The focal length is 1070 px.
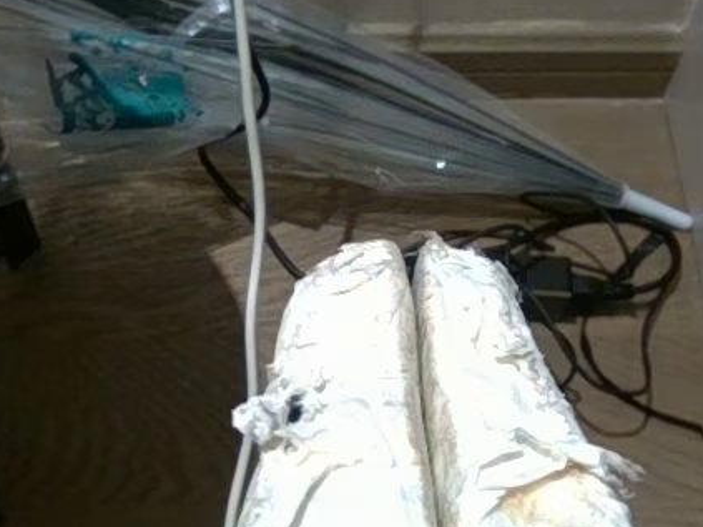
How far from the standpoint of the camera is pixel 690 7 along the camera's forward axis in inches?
33.81

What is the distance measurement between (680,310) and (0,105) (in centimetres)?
52.7

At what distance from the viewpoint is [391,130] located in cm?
85.2

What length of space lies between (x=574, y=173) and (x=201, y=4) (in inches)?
12.49

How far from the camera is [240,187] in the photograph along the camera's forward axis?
91.9cm

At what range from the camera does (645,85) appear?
0.92 metres

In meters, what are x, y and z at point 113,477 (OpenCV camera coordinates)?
(-0.174, 0.156, 0.754)

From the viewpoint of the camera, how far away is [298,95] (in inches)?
33.02

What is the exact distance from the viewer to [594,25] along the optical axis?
2.924 ft

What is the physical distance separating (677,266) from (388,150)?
24.2 centimetres

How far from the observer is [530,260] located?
0.83 m

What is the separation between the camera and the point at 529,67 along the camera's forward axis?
911 millimetres

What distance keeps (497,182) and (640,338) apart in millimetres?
167

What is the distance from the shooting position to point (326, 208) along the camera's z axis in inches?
34.75

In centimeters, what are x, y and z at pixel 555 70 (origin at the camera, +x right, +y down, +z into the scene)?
(16.8, -15.9, 91.3)

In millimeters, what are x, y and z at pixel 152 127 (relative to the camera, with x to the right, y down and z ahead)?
(-151, -100, 798)

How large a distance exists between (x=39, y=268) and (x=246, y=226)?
0.17m

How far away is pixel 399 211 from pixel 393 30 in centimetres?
15.4
